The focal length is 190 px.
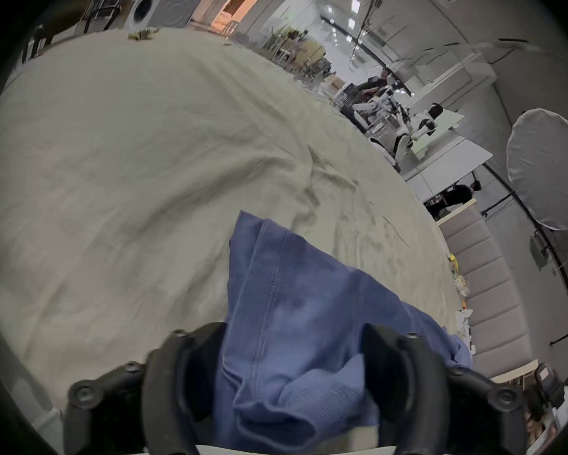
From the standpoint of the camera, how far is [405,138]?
90.41 inches

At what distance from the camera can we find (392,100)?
259.7 centimetres

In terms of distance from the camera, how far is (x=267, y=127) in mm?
250

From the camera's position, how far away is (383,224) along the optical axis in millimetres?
324

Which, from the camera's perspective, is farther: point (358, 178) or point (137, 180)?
point (358, 178)

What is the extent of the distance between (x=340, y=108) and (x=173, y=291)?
428.5cm

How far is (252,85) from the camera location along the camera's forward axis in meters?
0.327

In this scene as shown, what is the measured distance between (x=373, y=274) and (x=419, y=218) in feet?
2.131

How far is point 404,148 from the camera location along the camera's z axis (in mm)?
2427

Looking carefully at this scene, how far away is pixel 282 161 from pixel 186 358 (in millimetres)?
211

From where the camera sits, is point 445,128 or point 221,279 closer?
point 221,279

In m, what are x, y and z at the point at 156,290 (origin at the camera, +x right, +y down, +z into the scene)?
(-0.070, 0.033, 0.086)

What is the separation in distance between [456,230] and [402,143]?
6.674ft

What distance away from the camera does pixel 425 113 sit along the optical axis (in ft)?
6.471

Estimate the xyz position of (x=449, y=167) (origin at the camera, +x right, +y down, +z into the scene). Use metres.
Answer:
(2.665, -1.040, 2.233)

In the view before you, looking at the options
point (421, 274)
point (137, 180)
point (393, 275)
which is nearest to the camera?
point (137, 180)

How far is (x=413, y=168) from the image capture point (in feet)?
10.422

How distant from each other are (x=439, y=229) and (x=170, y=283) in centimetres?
149.1

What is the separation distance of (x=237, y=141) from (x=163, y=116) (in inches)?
3.39

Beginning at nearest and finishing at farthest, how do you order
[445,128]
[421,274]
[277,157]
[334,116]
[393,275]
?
[277,157]
[393,275]
[421,274]
[334,116]
[445,128]

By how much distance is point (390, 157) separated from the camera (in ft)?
8.320

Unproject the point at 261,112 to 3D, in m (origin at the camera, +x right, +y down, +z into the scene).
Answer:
(-0.038, -0.181, 0.267)
